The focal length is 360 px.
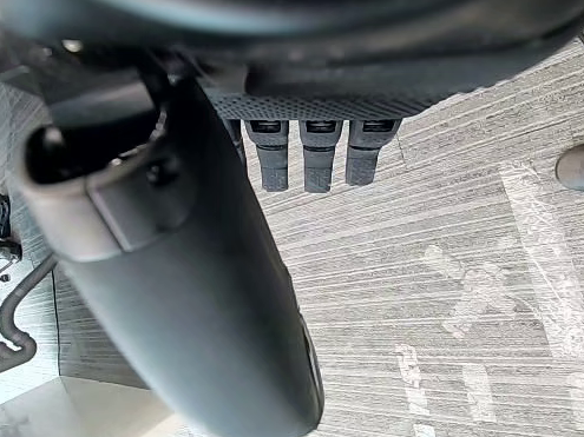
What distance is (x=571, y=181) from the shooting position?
0.492 metres

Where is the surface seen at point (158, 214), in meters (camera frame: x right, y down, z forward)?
(-0.020, 0.000, 0.053)

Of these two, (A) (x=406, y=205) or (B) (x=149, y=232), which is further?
(A) (x=406, y=205)

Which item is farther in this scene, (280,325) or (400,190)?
(400,190)

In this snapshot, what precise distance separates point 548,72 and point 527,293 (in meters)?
0.335

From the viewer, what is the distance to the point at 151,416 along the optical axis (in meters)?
1.094

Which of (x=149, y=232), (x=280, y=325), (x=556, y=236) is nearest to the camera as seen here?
(x=149, y=232)

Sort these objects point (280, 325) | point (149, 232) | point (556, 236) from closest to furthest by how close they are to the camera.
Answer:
point (149, 232)
point (280, 325)
point (556, 236)

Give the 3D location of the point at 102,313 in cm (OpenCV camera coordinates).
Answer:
(-3.3, 1.7, 6.1)

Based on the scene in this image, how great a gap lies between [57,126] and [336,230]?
70.3cm

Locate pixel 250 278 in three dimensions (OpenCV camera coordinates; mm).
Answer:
(-8, 11, 66)

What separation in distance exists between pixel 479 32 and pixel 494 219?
0.602 metres

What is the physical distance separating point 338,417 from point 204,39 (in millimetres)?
931

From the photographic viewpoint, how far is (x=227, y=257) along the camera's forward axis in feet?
0.201

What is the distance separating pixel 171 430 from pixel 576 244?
1.143m

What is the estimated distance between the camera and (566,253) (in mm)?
524

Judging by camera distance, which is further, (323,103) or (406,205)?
(406,205)

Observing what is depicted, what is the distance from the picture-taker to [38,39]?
0.160 feet

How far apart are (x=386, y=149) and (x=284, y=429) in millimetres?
619

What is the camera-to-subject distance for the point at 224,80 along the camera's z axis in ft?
0.206

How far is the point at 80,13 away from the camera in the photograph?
0.045m

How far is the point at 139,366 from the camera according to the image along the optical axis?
6.8 cm

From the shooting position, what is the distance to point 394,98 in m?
0.076
